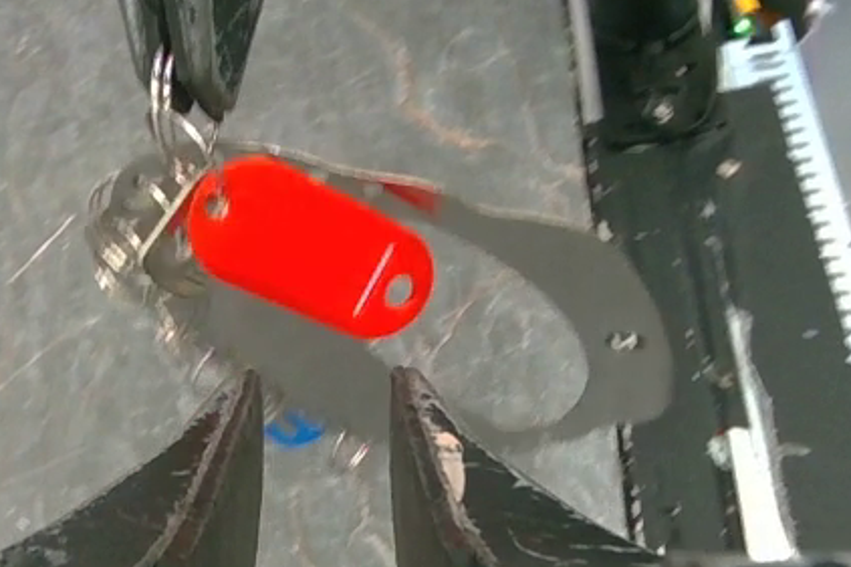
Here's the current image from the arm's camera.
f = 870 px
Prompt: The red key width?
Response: 2.1 cm.

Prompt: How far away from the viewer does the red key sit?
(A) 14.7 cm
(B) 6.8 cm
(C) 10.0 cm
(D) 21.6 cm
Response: A

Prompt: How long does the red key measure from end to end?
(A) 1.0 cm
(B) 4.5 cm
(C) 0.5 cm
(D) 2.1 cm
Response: B

